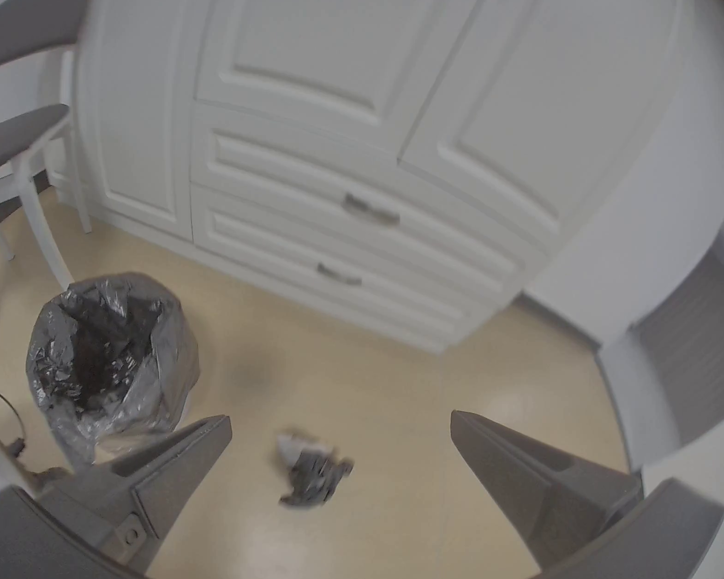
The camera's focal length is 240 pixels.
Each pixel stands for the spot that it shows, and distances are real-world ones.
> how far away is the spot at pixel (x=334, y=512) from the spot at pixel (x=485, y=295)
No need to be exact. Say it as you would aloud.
fifty-seven centimetres
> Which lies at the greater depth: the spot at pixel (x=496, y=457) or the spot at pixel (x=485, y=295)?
the spot at pixel (x=485, y=295)
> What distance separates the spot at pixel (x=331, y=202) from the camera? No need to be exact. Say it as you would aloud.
forty-four centimetres
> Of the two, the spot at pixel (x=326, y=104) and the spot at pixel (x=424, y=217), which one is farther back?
the spot at pixel (x=424, y=217)
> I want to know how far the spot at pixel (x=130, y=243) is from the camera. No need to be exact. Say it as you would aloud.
fifty-four centimetres
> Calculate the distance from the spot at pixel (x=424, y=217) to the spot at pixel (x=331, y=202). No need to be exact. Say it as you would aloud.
eighteen centimetres
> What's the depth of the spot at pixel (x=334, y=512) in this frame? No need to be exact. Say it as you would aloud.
thirty-five centimetres
